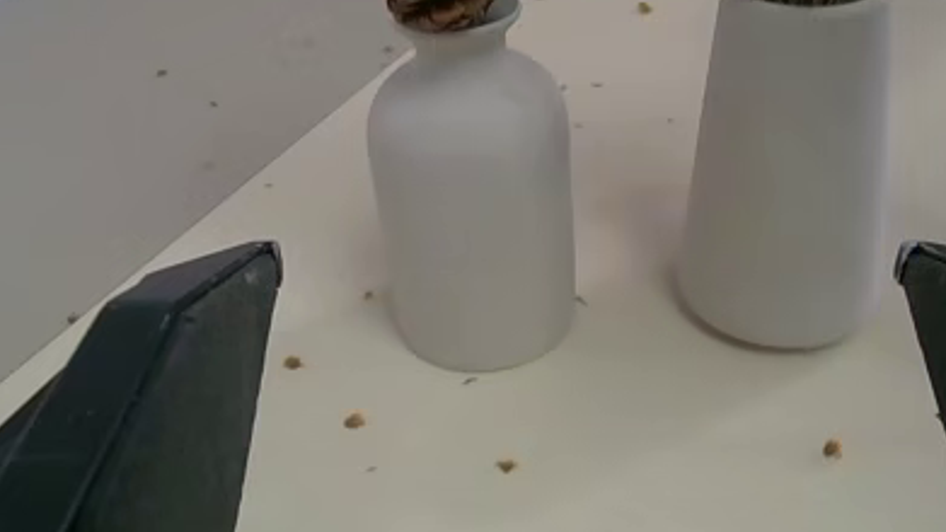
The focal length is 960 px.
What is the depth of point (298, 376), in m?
0.385
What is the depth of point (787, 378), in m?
0.363
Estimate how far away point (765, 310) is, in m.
0.363
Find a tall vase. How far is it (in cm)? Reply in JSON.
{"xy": [470, 122], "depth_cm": 32.7}
